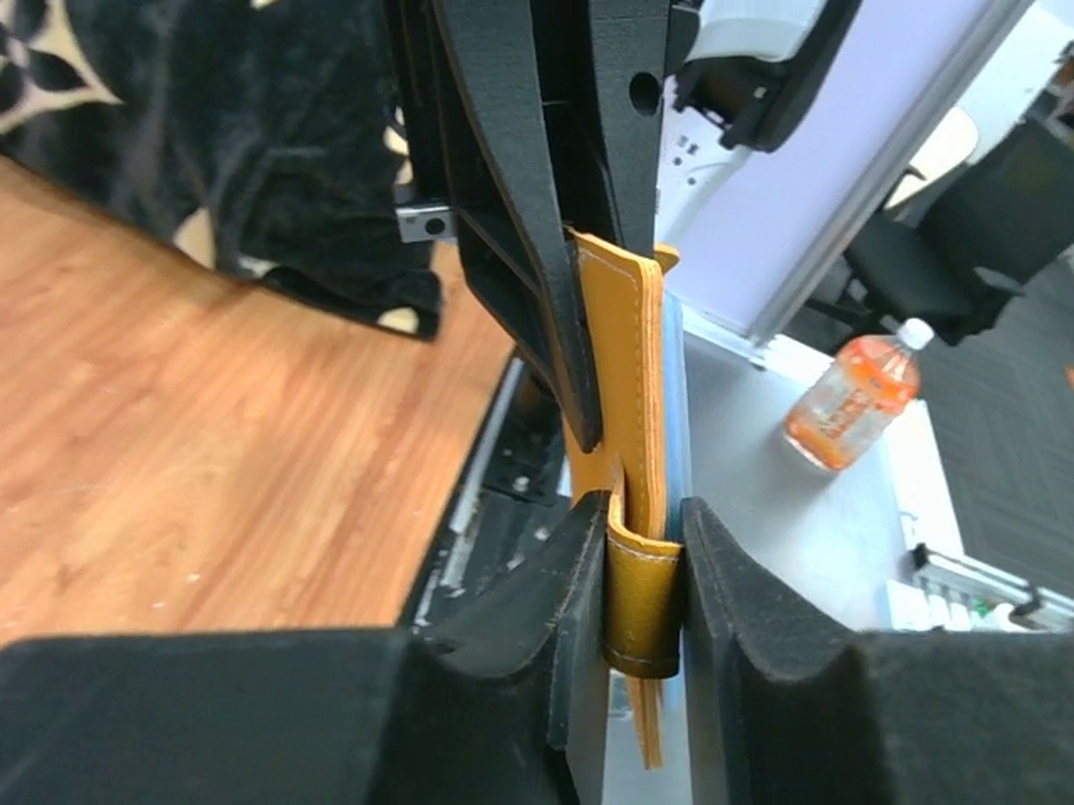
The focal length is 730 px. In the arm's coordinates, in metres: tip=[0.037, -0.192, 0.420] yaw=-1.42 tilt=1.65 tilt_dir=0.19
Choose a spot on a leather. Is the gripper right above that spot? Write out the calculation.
Leather: pixel (621, 277)
Going straight down, the gripper lands at: (643, 500)
Gap right in the image ≈ -0.021 m
Gap up in the image ≈ 0.018 m
Image right, in the arm's axes = (cos(yaw), sin(yaw)) = (cos(-1.42), sin(-1.42)) = (0.150, -0.989)
Image up, in the arm's axes = (-sin(yaw), cos(yaw)) = (0.989, 0.150)
Move = gap right · image right + gap up · image up = -0.021 · (0.150, -0.989) + 0.018 · (0.989, 0.150) = (0.015, 0.023) m
Goal = tip + move = (0.037, -0.192) + (0.015, 0.023) = (0.052, -0.169) m
Length of the move = √(0.015² + 0.023²) = 0.027 m
Lined up (within 0.02 m)? 0.027 ≥ 0.02, so no
